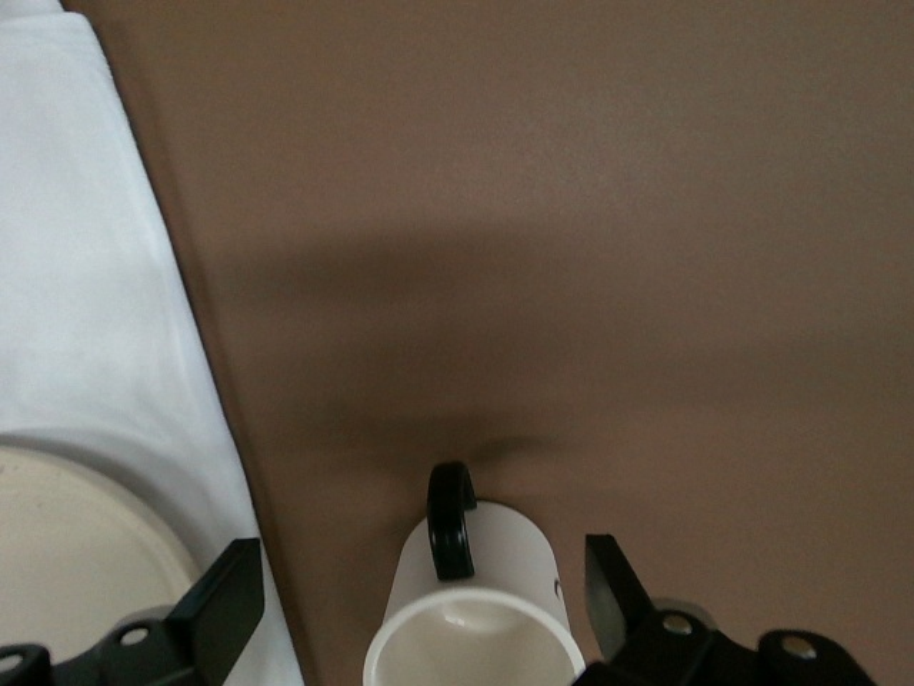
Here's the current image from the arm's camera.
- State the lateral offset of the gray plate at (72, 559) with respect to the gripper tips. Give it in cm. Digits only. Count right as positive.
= -21.3
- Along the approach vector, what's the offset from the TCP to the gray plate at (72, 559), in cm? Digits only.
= 14.7
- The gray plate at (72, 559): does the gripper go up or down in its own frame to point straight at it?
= down
